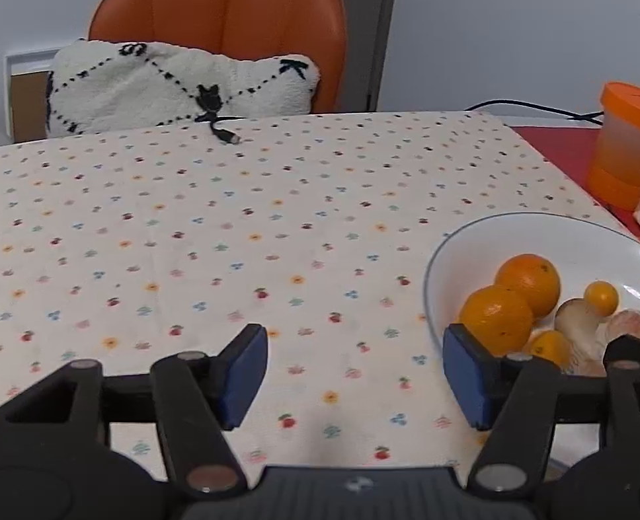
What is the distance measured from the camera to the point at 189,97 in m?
0.735

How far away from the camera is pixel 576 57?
90.7cm

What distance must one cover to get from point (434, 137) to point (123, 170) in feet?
0.969

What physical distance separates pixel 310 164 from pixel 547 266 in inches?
8.73

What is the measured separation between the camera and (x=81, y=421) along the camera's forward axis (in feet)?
0.245

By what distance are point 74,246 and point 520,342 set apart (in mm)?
277

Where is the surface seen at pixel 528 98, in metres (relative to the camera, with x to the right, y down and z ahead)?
(0.510, -0.393, 1.086)

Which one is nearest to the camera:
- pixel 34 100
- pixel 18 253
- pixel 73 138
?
pixel 18 253

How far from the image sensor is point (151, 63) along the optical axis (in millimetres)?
710

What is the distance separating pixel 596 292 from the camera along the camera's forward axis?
270mm

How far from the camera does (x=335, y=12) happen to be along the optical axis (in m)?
0.738

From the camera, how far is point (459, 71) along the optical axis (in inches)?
51.82

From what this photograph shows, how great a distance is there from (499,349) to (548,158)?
0.324 m

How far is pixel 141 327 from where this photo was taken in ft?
0.837

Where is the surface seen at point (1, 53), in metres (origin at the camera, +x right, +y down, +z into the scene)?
(-1.052, -0.633, 1.250)

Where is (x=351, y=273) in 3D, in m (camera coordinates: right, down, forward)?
(0.019, 0.009, 0.305)

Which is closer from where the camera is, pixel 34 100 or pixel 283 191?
pixel 283 191

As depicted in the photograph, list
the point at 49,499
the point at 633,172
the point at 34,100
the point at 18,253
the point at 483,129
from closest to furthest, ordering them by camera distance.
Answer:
the point at 49,499, the point at 18,253, the point at 633,172, the point at 483,129, the point at 34,100

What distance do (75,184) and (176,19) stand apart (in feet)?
1.878

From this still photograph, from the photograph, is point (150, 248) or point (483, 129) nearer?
point (150, 248)

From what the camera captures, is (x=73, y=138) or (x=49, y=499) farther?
(x=73, y=138)

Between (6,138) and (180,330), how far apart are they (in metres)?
1.455

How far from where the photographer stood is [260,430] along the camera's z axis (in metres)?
0.215
